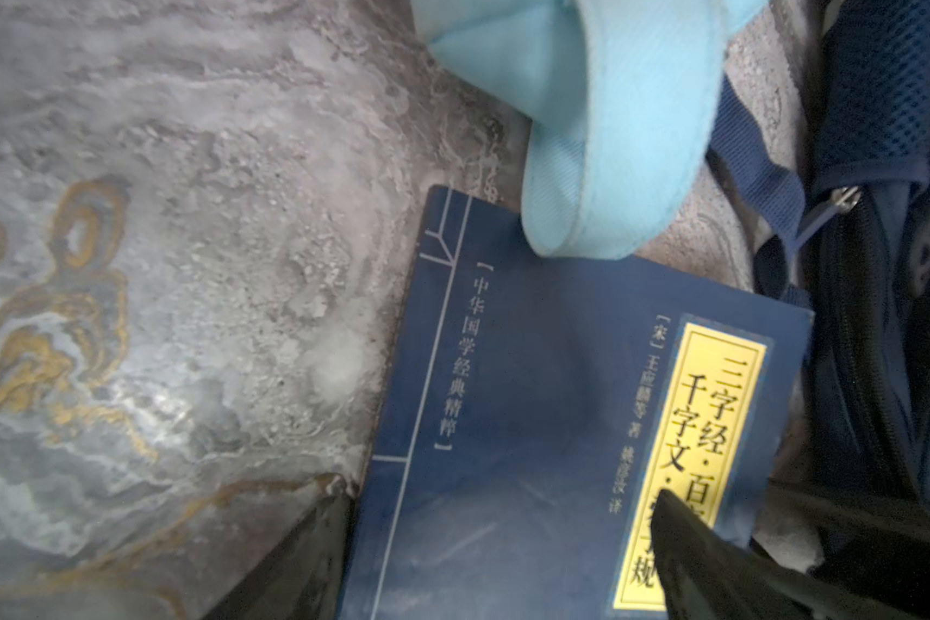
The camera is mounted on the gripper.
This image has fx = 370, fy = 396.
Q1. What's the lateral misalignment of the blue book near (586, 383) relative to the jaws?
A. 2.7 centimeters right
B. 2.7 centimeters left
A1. A.

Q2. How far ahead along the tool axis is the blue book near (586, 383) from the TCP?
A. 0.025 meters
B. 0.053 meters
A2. A.

